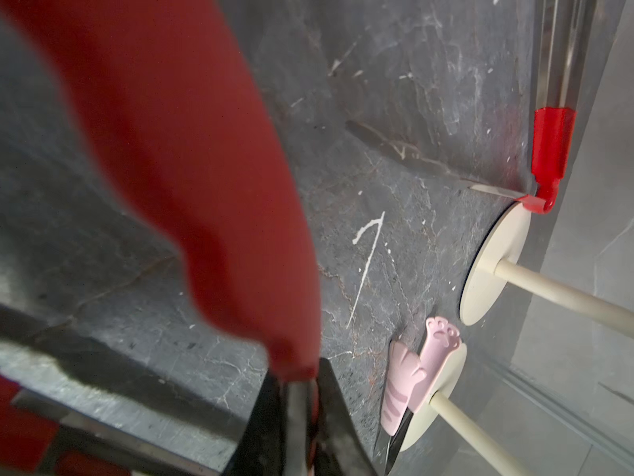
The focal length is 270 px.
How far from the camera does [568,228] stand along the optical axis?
0.476 m

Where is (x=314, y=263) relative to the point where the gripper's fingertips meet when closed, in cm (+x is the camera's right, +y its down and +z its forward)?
(0.5, -3.6, 3.0)

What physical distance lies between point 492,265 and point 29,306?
0.345m

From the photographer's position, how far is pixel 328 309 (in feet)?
0.488

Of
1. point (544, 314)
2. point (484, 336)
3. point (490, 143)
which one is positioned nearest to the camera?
point (490, 143)

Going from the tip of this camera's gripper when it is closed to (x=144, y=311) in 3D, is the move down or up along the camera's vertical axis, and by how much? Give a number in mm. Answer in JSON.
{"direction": "up", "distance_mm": 24}

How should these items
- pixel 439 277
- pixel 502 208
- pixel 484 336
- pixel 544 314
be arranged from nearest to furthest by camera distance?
pixel 439 277 < pixel 502 208 < pixel 484 336 < pixel 544 314

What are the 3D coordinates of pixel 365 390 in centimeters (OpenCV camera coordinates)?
(3.8, 11.2, 21.8)

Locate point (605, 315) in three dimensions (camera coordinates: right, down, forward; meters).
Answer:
(0.243, 0.061, 0.245)

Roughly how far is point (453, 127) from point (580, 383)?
76.6 cm

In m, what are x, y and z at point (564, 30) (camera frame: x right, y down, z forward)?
(0.166, -0.131, 0.186)

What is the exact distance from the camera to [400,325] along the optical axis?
0.701 feet

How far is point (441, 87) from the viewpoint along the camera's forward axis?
0.142 metres

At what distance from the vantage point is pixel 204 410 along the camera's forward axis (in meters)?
0.118

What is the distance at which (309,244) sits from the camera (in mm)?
120

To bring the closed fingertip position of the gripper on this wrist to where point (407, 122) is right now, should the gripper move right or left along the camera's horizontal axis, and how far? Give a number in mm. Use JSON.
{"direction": "right", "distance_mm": 52}

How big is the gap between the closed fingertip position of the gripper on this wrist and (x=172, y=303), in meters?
0.051

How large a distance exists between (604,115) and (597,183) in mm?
96

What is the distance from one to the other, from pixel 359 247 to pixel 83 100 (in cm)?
12.3

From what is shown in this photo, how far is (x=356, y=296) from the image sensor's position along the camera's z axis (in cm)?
16.2

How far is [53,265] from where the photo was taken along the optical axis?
66 mm

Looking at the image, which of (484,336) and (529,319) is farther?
(529,319)

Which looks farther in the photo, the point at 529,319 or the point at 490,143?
the point at 529,319

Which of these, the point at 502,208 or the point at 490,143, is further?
the point at 502,208

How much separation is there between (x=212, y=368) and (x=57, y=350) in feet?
0.175

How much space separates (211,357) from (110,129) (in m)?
0.086

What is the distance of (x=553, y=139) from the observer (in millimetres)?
222
